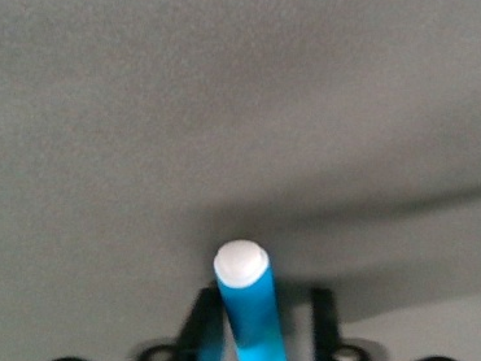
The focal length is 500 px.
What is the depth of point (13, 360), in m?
0.16
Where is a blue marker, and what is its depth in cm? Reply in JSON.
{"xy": [240, 264], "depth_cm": 13.1}
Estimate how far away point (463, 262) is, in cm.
13.9
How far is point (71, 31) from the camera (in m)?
0.10
